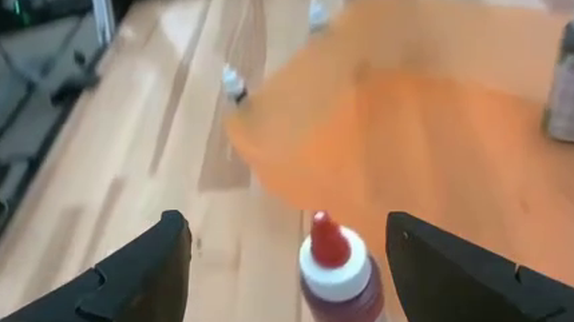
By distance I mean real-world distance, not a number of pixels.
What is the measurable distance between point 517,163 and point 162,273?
0.28 meters

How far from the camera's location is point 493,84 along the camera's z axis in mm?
348

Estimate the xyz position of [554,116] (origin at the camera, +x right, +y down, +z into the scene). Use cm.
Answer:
(17.1, -2.9, 29.3)

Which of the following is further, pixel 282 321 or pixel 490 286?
pixel 282 321

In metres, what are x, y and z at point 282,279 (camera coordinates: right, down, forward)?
(-0.003, 0.076, 0.279)

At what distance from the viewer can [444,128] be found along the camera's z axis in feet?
1.09

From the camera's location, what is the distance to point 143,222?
13.35 inches

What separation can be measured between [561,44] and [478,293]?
24.8cm

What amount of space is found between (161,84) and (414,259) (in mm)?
428

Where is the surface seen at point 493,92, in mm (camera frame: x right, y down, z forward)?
(157, -53, 347)

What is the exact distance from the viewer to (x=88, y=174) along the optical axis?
0.40 m

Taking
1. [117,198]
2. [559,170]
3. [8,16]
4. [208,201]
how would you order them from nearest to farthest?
[559,170] < [208,201] < [117,198] < [8,16]

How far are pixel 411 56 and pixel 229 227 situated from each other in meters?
0.21

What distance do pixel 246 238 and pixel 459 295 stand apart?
0.24 metres

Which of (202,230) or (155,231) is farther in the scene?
(202,230)

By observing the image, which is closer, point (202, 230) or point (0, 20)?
point (202, 230)

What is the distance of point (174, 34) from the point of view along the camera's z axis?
21.67 inches

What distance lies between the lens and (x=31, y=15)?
2.252 feet

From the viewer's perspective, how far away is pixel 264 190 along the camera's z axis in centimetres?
33.3

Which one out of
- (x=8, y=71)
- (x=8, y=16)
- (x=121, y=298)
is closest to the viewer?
(x=121, y=298)

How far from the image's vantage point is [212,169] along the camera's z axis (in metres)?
0.36

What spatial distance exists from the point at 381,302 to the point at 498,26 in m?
0.22

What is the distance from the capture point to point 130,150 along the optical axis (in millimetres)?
407
